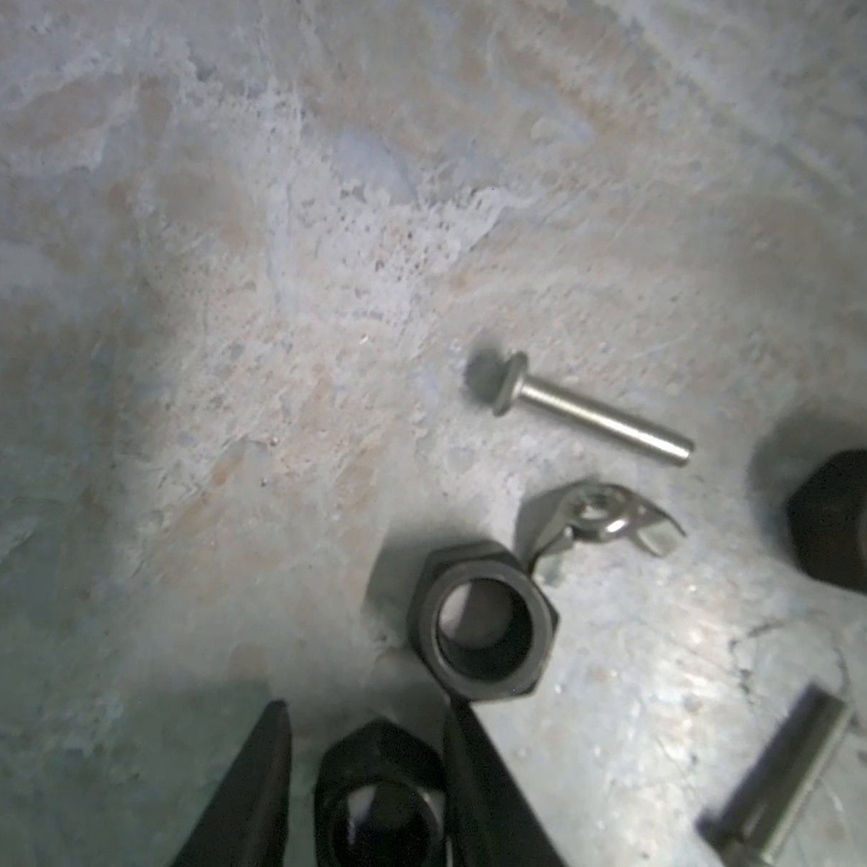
**How much do I need to move up or down, in my own frame, to center the gripper on the chunky black metal hex nut seen at (380, 802)?**
down by 0.005 meters

